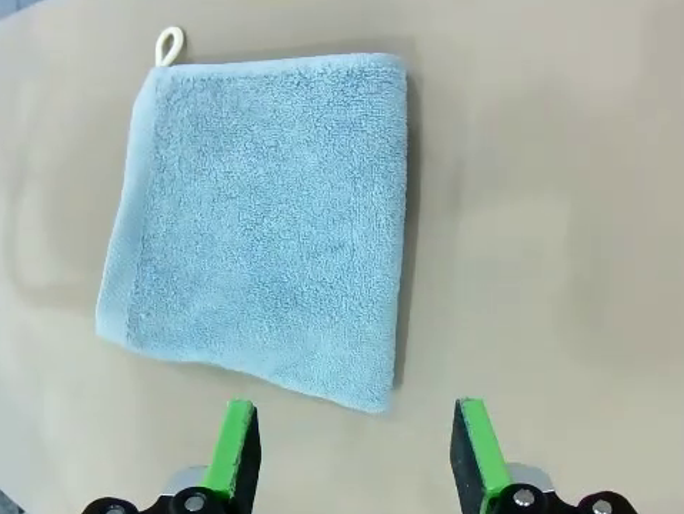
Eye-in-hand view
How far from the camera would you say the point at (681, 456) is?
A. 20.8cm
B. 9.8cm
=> A. 20.8cm
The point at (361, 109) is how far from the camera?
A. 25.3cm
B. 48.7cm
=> A. 25.3cm
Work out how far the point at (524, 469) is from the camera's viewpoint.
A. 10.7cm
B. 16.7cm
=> A. 10.7cm
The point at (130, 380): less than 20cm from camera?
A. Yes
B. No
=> B. No
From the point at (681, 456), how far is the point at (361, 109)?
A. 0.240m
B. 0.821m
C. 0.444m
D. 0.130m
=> A. 0.240m
